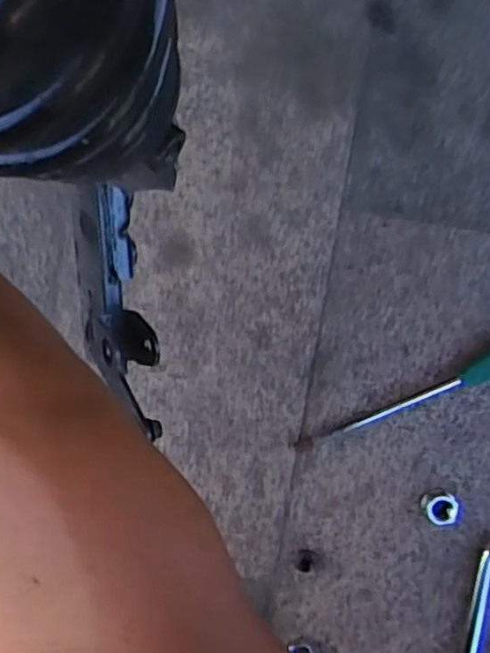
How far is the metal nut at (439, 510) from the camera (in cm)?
51.1
